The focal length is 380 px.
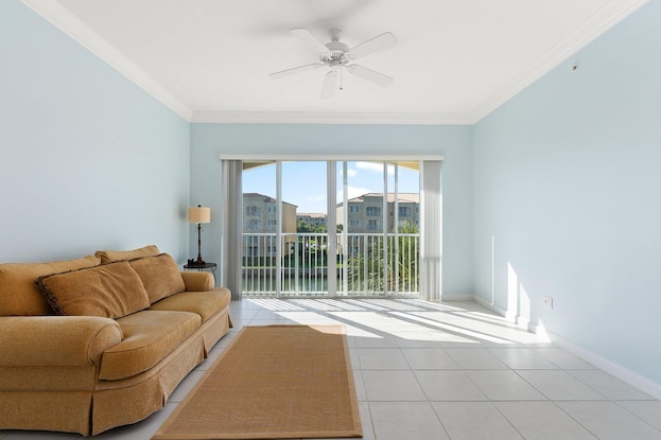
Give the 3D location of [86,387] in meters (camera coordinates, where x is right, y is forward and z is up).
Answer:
(-1.32, 2.04, -0.91)

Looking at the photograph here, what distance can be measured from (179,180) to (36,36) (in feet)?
8.81

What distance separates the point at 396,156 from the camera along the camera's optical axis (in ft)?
18.6

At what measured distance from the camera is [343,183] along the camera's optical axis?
5852mm

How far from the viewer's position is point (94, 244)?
3416 mm

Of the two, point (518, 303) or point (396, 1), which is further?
point (518, 303)

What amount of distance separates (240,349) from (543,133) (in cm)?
367

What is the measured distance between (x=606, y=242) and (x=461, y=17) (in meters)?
2.13

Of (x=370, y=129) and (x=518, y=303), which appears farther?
(x=370, y=129)

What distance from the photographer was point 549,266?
3.74 meters

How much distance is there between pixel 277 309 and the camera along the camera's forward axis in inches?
203

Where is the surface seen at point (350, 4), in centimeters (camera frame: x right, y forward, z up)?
(15, 278, 160)

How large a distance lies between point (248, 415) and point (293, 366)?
0.81m

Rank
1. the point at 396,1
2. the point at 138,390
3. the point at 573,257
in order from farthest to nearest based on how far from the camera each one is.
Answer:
1. the point at 573,257
2. the point at 396,1
3. the point at 138,390

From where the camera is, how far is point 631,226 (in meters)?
2.74

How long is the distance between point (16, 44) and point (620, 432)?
4.50 metres

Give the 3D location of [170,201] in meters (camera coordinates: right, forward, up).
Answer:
(-2.12, 4.98, 0.24)

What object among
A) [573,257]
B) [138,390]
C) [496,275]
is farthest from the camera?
[496,275]

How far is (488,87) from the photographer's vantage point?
14.9 ft

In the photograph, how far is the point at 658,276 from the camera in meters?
2.53

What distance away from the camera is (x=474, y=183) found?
5.64 m

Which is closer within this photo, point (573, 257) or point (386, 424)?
point (386, 424)

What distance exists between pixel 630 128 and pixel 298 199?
4234 mm
